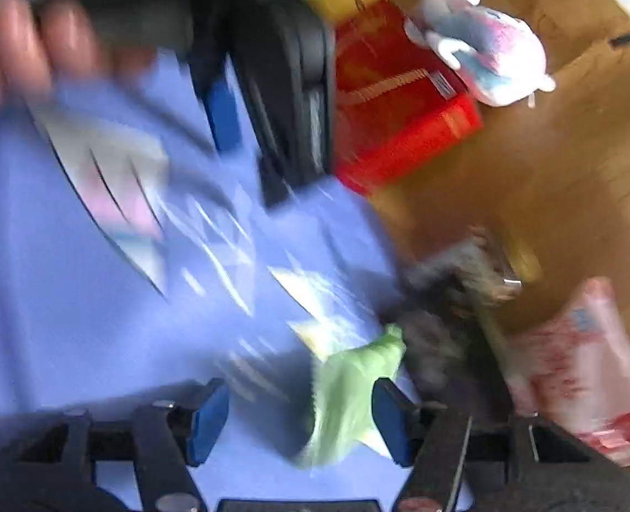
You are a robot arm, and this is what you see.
As seen in the photo, which lies farther from the camera: the spot at (x=131, y=89) or the spot at (x=288, y=45)?
spot at (x=131, y=89)
The spot at (x=461, y=341) closer than the spot at (x=604, y=405)?
Yes
Depth reading at the spot at (x=34, y=262) in millimeters? Digits only.
114
Is the spot at (x=205, y=375) less than 95 mm out from the lens?
No
Please estimate how far the spot at (x=604, y=405) lies from the spot at (x=288, y=45). (in millimeters) Digits only.
480
